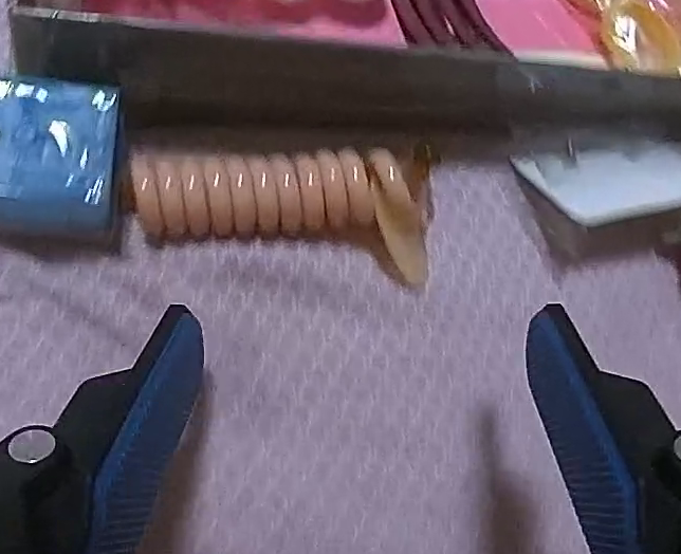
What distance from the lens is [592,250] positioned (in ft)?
0.613

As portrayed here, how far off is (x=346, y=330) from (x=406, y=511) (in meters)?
0.046

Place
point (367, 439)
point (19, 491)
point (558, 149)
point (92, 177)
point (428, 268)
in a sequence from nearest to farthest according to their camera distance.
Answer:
point (19, 491), point (92, 177), point (367, 439), point (428, 268), point (558, 149)

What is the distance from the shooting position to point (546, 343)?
0.364ft

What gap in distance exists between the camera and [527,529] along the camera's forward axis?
14.9 cm

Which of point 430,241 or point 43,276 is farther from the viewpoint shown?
point 430,241

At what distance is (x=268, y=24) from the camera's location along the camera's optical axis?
0.598ft

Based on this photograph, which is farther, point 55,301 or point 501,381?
point 501,381

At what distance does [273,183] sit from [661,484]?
0.346 feet

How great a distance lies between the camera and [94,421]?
0.083 metres

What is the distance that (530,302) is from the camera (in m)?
0.174

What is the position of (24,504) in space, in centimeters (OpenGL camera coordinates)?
(-3.6, -2.8, -6.6)

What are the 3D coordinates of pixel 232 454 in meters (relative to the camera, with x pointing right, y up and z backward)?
(-0.023, -0.039, -0.138)

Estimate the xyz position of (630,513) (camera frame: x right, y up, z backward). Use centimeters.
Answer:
(3.5, -3.1, -7.2)

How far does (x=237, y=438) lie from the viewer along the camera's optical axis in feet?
0.456

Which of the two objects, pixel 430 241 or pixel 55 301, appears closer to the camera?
pixel 55 301

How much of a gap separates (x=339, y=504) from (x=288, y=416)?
23 millimetres

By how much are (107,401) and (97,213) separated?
55 mm

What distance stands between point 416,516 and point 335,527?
0.063ft

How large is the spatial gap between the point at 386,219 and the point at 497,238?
0.133 feet

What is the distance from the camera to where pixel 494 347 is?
0.166 meters

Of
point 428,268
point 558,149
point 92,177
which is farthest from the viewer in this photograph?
point 558,149

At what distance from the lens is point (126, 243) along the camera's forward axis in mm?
146
